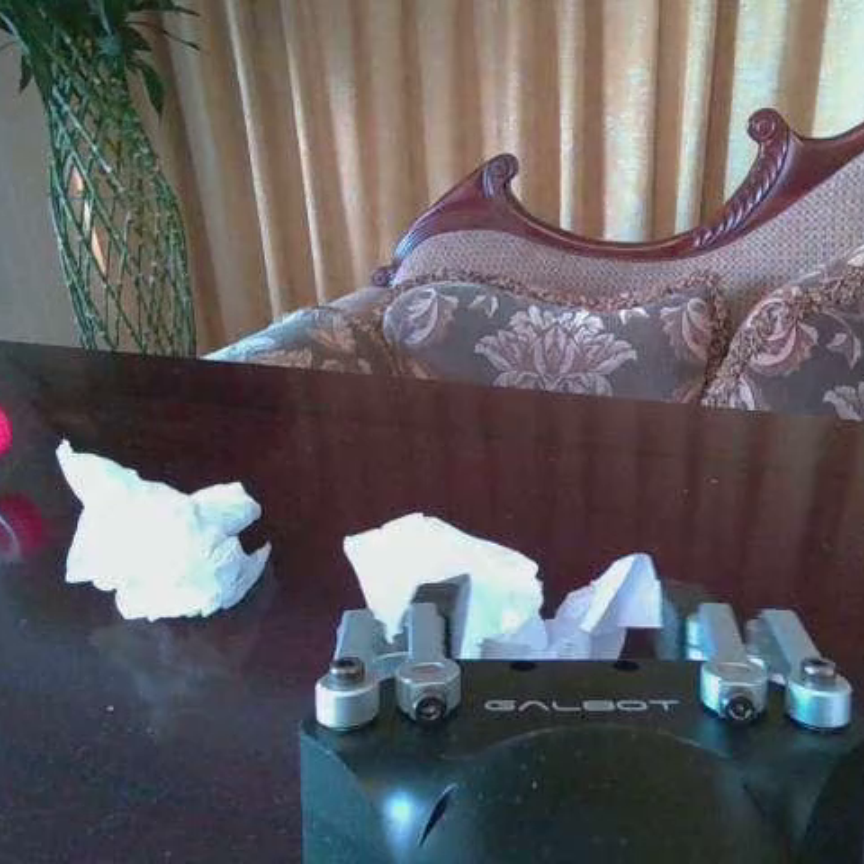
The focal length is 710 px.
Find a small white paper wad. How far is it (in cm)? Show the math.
Location: (155, 530)
Edges: (135, 618), (167, 485)
Apparent span = √((167 − 135)² + (618 − 485)²) = 137 px
Physical span ≈ 5.0 cm
Depth = focal length × physical span ÷ apparent span = 710 × 5.0 ÷ 137 = 25.9 cm
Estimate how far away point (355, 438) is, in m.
0.40
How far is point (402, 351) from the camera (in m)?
1.47
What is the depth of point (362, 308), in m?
1.57
